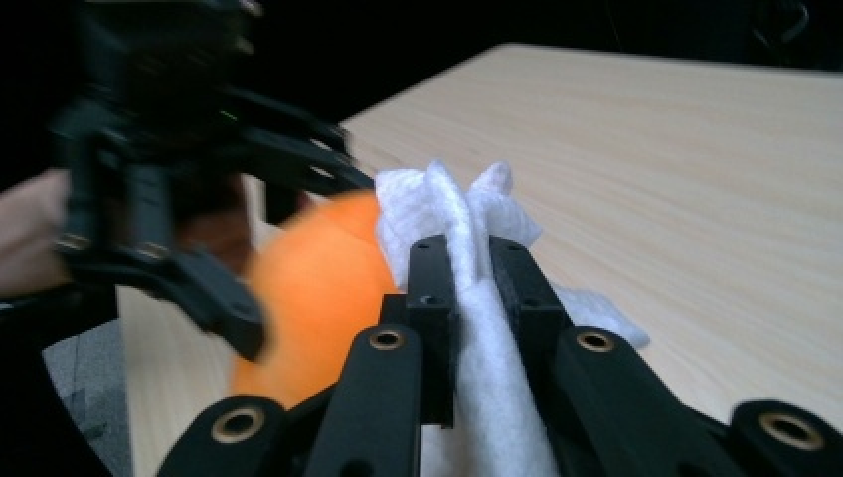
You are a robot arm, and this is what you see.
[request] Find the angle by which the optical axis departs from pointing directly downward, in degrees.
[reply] 53
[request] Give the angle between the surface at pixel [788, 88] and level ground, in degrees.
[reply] 0
